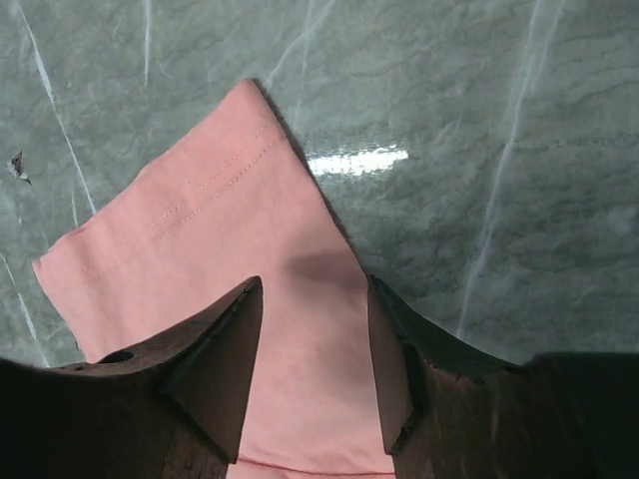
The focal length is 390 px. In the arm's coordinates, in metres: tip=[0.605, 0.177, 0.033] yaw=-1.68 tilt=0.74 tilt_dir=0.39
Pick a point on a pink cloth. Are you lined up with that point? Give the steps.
Pink cloth: pixel (227, 209)
Spot straight below the gripper: (324, 277)
Error right in the picture ~ -0.044 m
Error up in the picture ~ 0.025 m
Picture right, in the arm's axes = (cos(yaw), sin(yaw)) = (cos(-1.68), sin(-1.68)) = (-0.109, -0.994)
Picture up, in the arm's axes = (-sin(yaw), cos(yaw)) = (0.994, -0.109)
Move = error right * picture right + error up * picture up = -0.044 * (-0.109, -0.994) + 0.025 * (0.994, -0.109) = (0.030, 0.041) m
New position = tip + move = (0.605, 0.177) + (0.030, 0.041) = (0.635, 0.218) m
Distance to move = sqrt(0.030**2 + 0.041**2) = 0.051 m
Lined up (within 0.02 m)? 0.051 >= 0.02, so no
